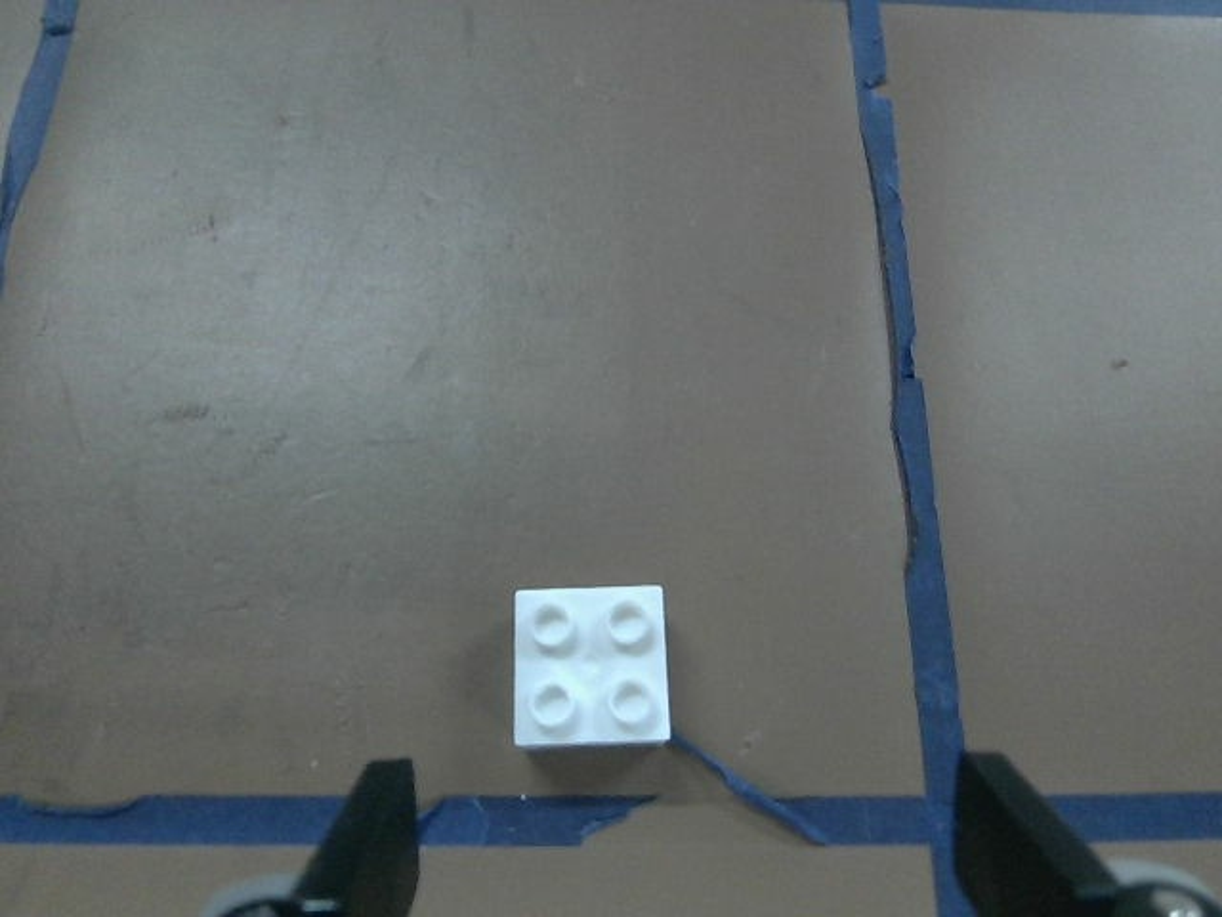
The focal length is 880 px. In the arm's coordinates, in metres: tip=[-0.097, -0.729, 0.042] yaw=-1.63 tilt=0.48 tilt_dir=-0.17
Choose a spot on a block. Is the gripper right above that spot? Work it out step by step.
Block: at (587, 644)
Where the gripper would land: (662, 790)
Error right in the picture: about -0.017 m
Error up in the picture: about 0.028 m
Picture right, in the arm's axes = (cos(yaw), sin(yaw)) = (cos(-1.63), sin(-1.63)) = (-0.059, -0.998)
Picture up, in the arm's axes = (-sin(yaw), cos(yaw)) = (0.998, -0.059)
Move = error right * picture right + error up * picture up = -0.017 * (-0.059, -0.998) + 0.028 * (0.998, -0.059) = (0.029, 0.015) m
Goal = tip + move = (-0.097, -0.729) + (0.029, 0.015) = (-0.068, -0.714) m
Length of the move = sqrt(0.029^2 + 0.015^2) = 0.033 m
Lined up (within 0.02 m)? 0.033 >= 0.02, so no
